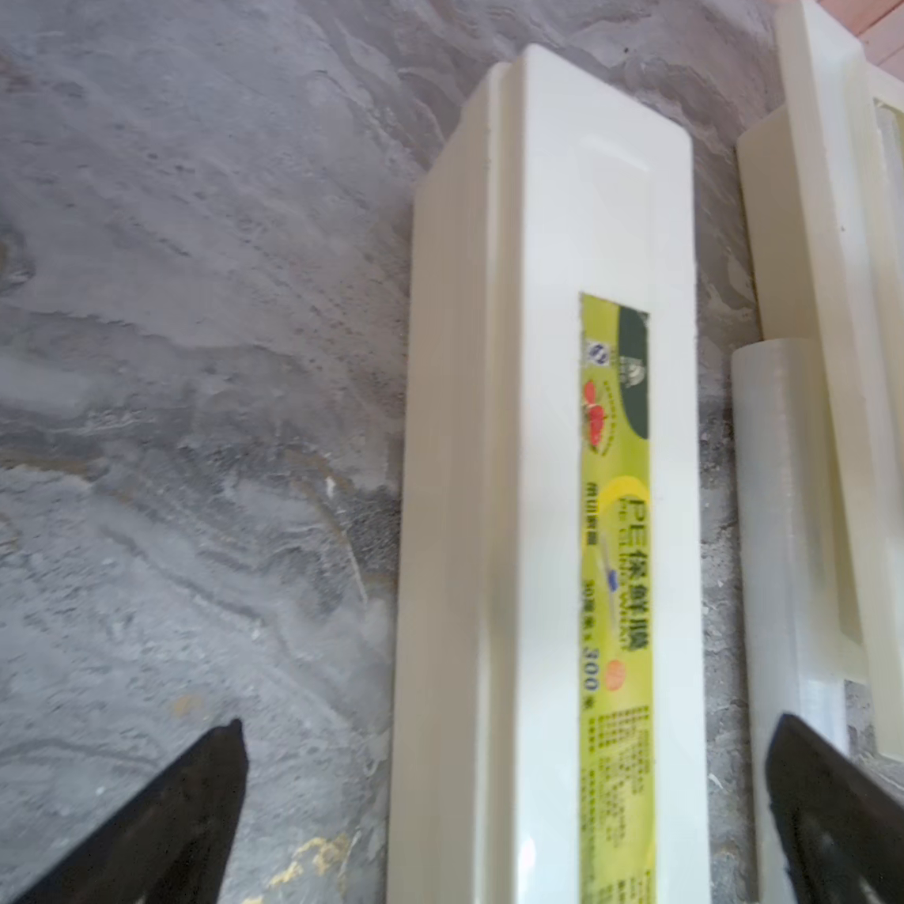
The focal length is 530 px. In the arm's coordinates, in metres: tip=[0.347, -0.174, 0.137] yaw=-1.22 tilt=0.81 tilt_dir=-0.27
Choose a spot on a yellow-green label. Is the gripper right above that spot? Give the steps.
Yellow-green label: pixel (614, 328)
Where the gripper would land: (334, 636)
Error right in the image: about 0.057 m
Error up in the image: about 0.092 m
Image right, in the arm's axes = (cos(yaw), sin(yaw)) = (cos(-1.22), sin(-1.22)) = (0.344, -0.939)
Image up, in the arm's axes = (-sin(yaw), cos(yaw)) = (0.939, 0.344)
Move = error right * image right + error up * image up = 0.057 * (0.344, -0.939) + 0.092 * (0.939, 0.344) = (0.106, -0.022) m
Goal = tip + move = (0.347, -0.174) + (0.106, -0.022) = (0.453, -0.196) m
Length of the move = sqrt(0.106^2 + (-0.022)^2) = 0.108 m
Lined up (within 0.02 m)? 0.108 >= 0.02, so no
